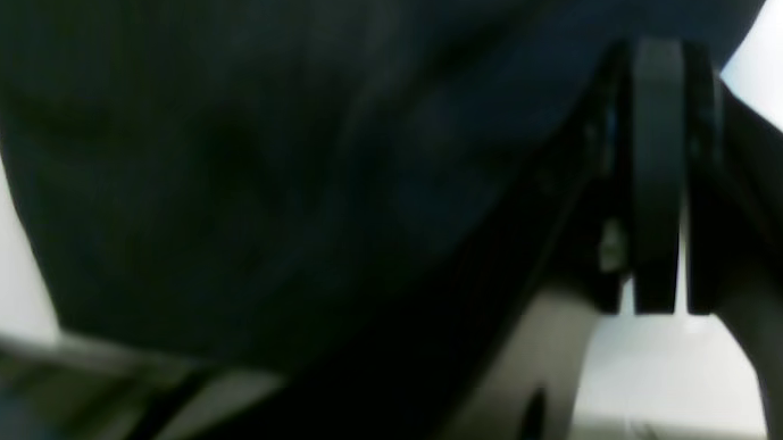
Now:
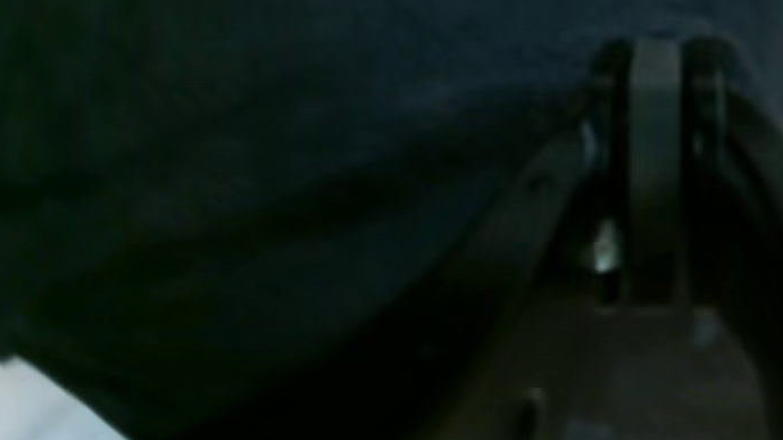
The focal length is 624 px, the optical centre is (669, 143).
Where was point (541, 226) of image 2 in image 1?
on the gripper
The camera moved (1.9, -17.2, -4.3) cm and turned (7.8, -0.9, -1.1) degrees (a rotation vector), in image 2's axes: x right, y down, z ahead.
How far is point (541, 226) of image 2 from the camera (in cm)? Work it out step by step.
Match in image 1: it moves with the camera, so can't triangulate
Depth by eye: about 7.5 cm
